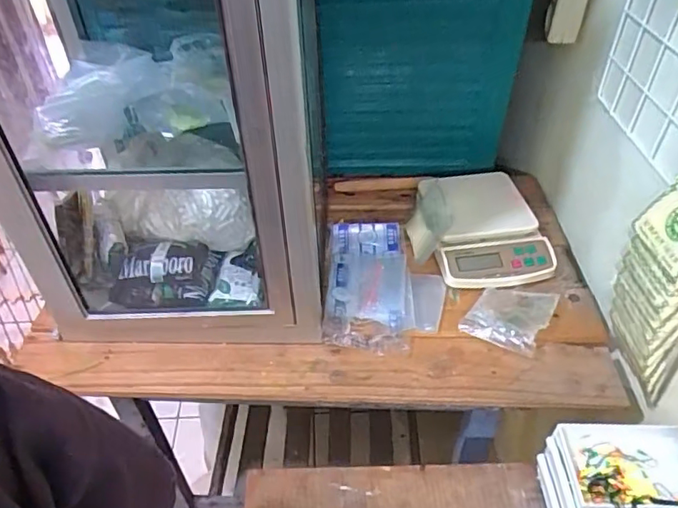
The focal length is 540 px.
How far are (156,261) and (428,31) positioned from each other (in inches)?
20.32

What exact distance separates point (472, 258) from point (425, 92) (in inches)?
11.77

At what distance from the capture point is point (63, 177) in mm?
574

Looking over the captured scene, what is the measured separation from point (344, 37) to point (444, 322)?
1.455 ft

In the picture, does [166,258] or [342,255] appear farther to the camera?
[342,255]

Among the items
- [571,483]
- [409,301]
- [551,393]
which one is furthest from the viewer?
[409,301]

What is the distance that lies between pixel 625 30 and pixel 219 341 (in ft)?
2.08

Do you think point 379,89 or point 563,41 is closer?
point 563,41

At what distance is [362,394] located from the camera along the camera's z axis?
664 millimetres

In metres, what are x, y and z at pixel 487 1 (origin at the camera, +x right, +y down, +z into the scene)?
(0.205, -0.351, 0.766)

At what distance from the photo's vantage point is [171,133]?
2.067 ft

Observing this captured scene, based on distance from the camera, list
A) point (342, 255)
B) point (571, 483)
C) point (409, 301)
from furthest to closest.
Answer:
point (342, 255) > point (409, 301) > point (571, 483)

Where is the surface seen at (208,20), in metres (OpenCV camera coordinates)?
(-0.165, -0.294, 0.670)

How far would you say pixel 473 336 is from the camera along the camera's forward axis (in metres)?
0.72

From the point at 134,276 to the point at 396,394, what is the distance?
366 millimetres

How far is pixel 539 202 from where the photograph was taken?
966mm

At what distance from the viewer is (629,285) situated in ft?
2.03

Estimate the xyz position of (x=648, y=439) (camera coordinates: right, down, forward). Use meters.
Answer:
(0.331, 0.199, 0.606)

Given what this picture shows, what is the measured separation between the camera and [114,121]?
0.65m

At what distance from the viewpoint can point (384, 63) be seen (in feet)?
2.80

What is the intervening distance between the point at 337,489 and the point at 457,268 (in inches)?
13.23

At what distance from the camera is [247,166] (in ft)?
1.88

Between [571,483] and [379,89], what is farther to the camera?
[379,89]
